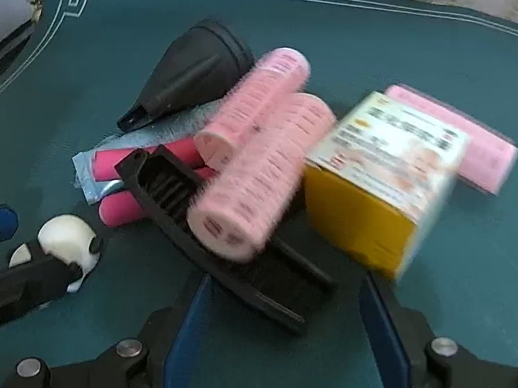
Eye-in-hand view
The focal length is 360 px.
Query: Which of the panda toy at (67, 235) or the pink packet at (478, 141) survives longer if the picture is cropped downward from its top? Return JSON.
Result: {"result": "the panda toy"}
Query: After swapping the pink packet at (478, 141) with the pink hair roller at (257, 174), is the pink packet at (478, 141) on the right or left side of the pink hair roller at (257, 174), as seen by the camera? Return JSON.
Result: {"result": "left"}
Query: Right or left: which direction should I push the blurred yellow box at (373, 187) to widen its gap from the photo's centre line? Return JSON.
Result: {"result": "right"}
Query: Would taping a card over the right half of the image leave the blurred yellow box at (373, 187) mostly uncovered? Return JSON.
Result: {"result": "no"}
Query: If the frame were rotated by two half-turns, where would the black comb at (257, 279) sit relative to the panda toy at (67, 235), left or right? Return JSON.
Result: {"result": "right"}
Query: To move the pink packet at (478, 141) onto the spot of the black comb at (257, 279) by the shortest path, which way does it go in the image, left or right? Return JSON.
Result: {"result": "left"}
